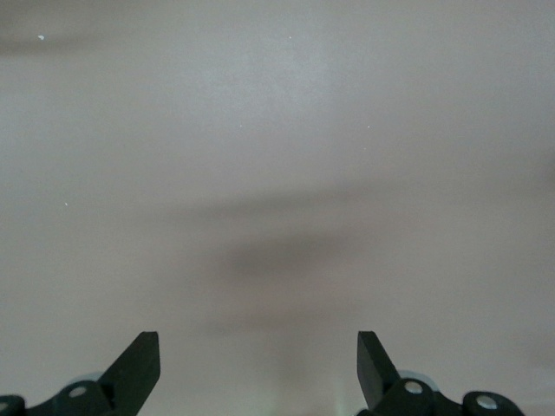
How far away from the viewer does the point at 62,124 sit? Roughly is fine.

Looks like 51 centimeters.

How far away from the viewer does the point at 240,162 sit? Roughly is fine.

Looks like 53 centimeters.

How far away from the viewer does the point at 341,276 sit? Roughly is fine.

Looks like 58 centimeters.

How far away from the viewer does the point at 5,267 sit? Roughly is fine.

Looks like 57 centimeters.

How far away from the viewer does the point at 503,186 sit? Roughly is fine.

Looks like 54 centimeters.

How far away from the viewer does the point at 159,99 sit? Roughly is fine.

Looks like 50 centimeters.

